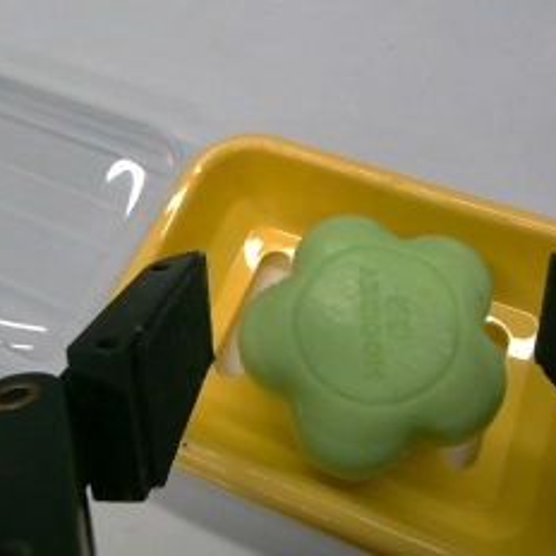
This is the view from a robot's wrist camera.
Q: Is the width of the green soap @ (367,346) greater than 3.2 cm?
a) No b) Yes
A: b
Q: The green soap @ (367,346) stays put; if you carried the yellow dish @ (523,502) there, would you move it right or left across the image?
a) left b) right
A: a
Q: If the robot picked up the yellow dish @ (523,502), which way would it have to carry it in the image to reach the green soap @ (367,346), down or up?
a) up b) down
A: a
